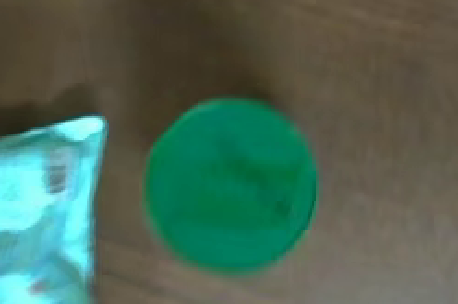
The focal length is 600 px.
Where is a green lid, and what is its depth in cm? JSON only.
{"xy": [231, 166], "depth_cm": 22.3}
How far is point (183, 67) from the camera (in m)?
0.303
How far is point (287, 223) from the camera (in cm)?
22.5
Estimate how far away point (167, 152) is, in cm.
22.4
